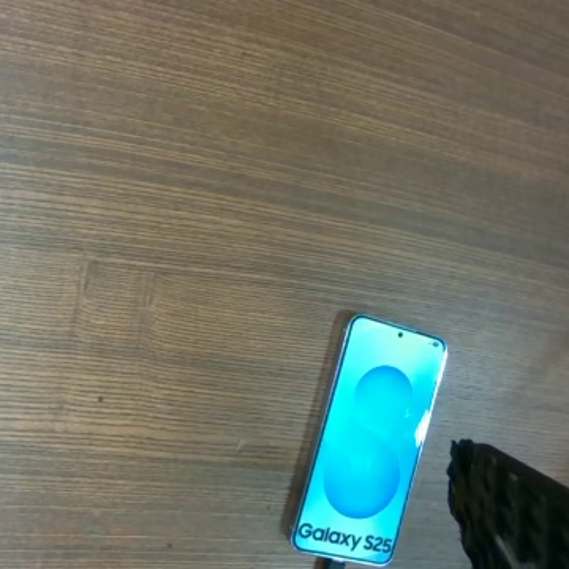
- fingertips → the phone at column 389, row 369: 245 millimeters
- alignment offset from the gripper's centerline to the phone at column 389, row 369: right by 104 millimeters, down by 113 millimeters
